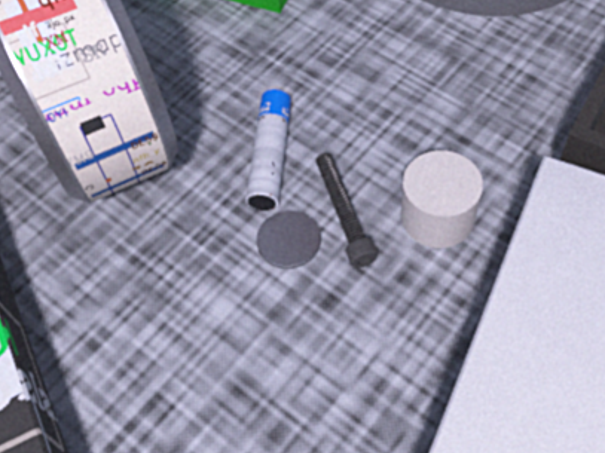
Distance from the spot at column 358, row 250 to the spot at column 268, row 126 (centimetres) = 6
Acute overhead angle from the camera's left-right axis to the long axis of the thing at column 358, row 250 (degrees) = 73
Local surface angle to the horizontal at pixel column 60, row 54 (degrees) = 46
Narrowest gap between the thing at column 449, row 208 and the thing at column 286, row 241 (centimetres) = 3
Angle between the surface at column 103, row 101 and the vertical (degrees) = 23
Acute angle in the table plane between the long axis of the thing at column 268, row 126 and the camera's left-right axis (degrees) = 85
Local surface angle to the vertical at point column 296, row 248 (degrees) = 90
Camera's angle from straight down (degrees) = 31
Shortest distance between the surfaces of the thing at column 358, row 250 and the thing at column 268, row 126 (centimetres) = 1
